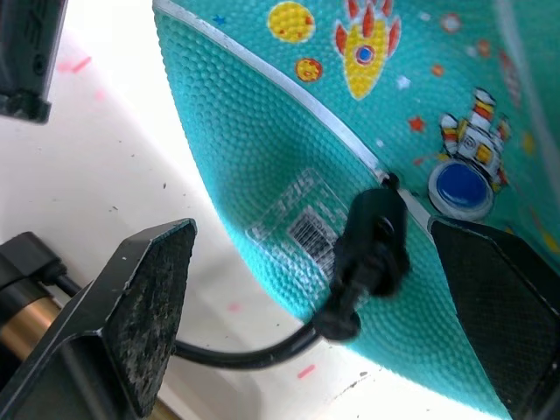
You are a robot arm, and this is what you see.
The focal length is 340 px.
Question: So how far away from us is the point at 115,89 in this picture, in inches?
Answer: Approximately 8.2 inches.

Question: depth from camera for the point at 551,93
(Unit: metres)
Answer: Approximately 0.063 metres.

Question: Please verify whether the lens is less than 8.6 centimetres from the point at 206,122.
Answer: No.

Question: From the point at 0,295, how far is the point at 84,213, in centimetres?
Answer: Approximately 5.9 centimetres.

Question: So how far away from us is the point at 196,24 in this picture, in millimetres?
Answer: Approximately 97 millimetres.

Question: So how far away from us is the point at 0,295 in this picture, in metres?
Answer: Approximately 0.179 metres.

